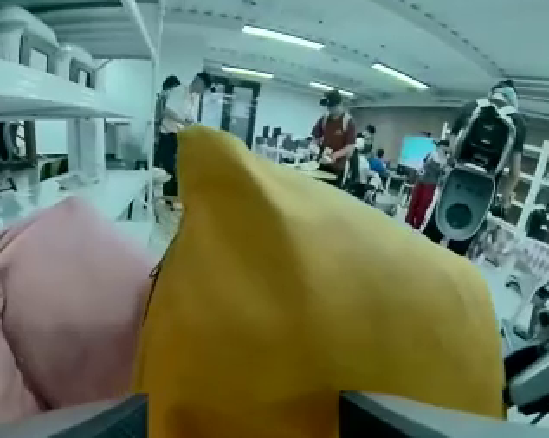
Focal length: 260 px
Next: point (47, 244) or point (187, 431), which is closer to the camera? That would be point (187, 431).
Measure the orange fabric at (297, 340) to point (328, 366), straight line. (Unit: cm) approx 2cm
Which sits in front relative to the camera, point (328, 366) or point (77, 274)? Point (328, 366) is the nearer one.
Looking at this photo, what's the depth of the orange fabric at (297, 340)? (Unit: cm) Depth: 11cm.
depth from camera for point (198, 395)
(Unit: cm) Looks like 10cm.
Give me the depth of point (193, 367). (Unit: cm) I'd estimate 11cm.
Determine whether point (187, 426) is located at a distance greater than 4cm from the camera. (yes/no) Yes
